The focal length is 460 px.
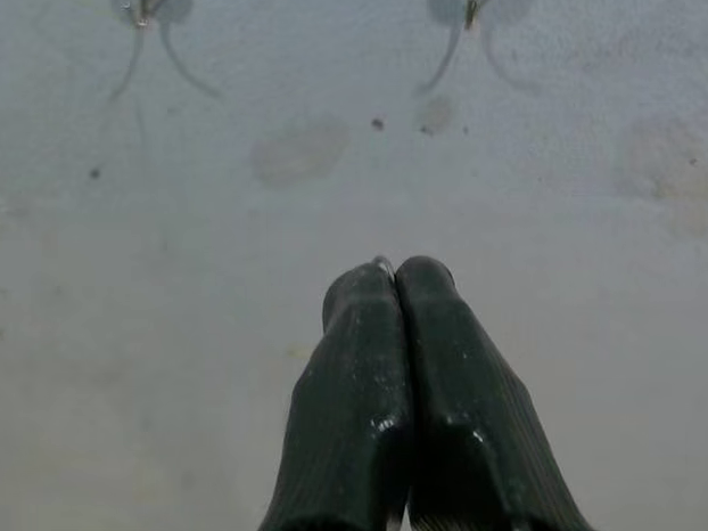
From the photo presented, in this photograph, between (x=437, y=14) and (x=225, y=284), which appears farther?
(x=225, y=284)

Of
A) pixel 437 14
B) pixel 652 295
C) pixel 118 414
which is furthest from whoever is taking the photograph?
pixel 118 414

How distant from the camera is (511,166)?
340mm

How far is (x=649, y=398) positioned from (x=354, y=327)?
438 mm

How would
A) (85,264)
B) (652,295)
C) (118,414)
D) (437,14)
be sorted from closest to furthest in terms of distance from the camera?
(437,14)
(652,295)
(85,264)
(118,414)

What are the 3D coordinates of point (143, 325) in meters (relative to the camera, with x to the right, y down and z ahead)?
(-0.211, 0.060, 0.465)

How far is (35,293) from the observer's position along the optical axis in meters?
0.471

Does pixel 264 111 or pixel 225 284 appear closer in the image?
pixel 264 111

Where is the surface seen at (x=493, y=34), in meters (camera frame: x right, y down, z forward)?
(0.092, -0.152, 0.304)

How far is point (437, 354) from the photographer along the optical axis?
66mm

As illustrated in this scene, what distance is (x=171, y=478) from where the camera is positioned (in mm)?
563

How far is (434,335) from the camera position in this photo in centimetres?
6.9

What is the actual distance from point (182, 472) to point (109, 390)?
0.437 ft

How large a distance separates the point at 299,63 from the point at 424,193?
132mm

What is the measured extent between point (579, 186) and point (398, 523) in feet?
1.088

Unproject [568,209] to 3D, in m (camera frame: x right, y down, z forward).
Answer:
(0.161, -0.042, 0.347)

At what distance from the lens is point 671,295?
0.362 m

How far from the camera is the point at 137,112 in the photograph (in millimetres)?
366

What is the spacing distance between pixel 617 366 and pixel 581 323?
2.17 inches

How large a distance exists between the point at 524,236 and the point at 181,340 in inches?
13.27

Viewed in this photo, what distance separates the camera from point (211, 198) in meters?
0.389

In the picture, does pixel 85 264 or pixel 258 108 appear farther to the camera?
pixel 85 264

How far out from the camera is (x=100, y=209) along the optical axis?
16.19 inches
